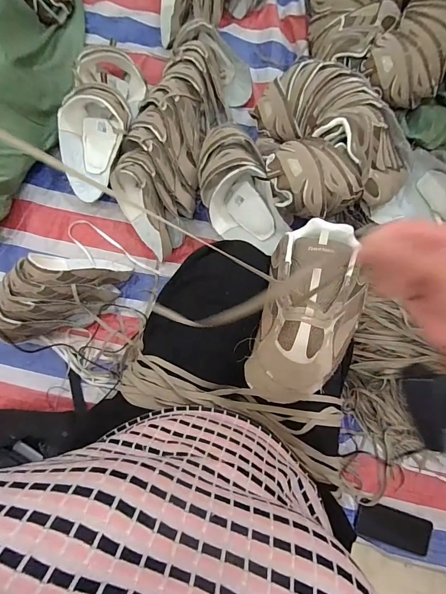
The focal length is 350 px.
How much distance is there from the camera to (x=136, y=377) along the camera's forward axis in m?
0.466

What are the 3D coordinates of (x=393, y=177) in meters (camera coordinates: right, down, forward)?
(0.372, -0.260, 0.773)

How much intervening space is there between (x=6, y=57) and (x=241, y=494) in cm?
90.7

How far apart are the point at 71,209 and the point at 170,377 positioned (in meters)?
0.638

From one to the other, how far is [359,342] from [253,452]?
47.1cm

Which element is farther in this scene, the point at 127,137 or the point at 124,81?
the point at 124,81

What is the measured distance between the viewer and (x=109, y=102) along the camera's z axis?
2.492 feet

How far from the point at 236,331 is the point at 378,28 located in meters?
0.806

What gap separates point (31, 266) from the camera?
73.2 cm

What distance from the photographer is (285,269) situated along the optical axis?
45.7cm

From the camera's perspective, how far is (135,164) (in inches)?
30.90

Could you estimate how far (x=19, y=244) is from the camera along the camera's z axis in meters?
0.883

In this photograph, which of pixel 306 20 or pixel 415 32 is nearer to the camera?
pixel 415 32

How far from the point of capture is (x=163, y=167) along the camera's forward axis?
0.794 m

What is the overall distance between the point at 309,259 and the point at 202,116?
56.9 centimetres

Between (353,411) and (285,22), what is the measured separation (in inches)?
39.95

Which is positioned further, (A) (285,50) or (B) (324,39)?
(A) (285,50)

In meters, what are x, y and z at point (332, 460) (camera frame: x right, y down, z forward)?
(0.145, 0.218, 0.462)

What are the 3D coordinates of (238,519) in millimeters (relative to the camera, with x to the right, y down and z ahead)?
(10, 147, 227)

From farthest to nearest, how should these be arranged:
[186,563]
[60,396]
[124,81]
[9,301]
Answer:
[124,81], [60,396], [9,301], [186,563]

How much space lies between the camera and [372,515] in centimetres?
112.6

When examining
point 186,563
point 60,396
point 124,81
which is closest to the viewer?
point 186,563

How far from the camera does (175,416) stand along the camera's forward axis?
1.297ft
